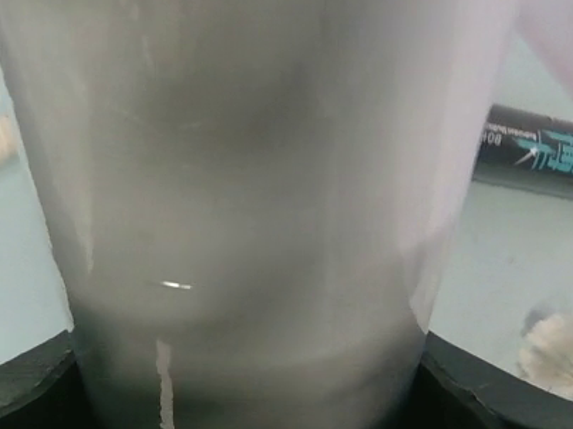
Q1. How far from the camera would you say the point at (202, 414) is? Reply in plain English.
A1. 76 mm or so.

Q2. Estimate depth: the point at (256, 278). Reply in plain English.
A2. That's 65 mm.

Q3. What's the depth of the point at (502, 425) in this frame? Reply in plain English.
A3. It's roughly 67 mm from the lens.

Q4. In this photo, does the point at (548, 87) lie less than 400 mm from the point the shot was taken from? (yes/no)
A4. no

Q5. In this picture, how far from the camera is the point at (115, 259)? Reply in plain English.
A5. Looks like 66 mm.

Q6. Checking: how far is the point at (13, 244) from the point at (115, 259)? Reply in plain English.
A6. Around 307 mm.

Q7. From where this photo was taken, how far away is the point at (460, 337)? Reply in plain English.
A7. 437 mm or so.

